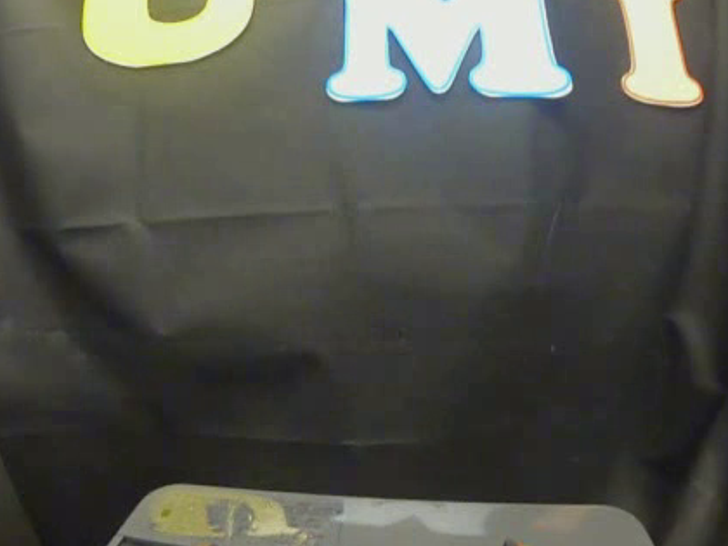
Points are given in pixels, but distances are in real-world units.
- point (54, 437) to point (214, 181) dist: 561 mm
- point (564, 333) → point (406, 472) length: 358 mm
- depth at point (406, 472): 855 mm
